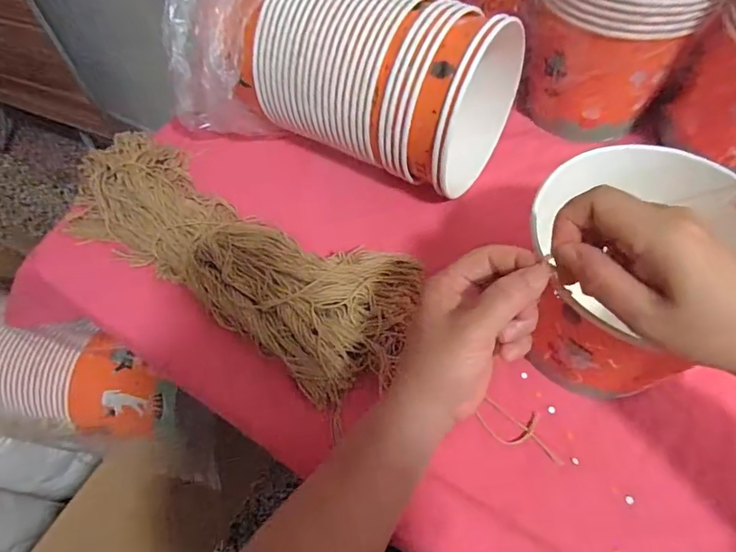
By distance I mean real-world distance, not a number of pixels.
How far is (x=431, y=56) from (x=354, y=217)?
7.03 inches

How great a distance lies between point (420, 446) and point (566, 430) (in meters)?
0.15

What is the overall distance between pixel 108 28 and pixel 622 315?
152.8 cm

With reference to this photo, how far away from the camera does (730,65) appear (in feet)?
1.35

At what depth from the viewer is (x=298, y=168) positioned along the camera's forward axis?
1.791ft

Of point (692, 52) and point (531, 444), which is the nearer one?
point (531, 444)

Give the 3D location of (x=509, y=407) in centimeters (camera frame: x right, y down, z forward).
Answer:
(11.5, 10.6, 38.1)

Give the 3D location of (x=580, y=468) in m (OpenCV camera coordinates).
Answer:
(0.161, 0.145, 0.355)

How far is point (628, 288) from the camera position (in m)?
0.23

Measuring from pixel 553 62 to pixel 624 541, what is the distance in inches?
17.34

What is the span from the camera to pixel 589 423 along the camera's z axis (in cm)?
37.0

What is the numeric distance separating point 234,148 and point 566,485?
48.6 cm

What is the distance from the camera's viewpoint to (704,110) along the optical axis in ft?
1.49

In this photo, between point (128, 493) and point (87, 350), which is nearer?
point (87, 350)

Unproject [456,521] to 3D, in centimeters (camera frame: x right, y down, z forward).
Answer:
(6.5, 18.1, 34.6)

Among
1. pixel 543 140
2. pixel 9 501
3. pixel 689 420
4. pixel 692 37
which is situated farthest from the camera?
pixel 9 501

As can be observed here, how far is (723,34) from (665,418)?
335mm

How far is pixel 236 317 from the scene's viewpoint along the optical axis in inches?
16.14

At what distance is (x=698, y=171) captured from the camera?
333 mm

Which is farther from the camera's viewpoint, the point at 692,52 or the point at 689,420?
the point at 692,52

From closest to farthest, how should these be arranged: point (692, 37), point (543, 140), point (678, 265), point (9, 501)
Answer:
1. point (678, 265)
2. point (692, 37)
3. point (543, 140)
4. point (9, 501)

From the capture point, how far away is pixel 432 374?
26.9 centimetres

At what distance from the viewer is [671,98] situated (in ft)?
1.61
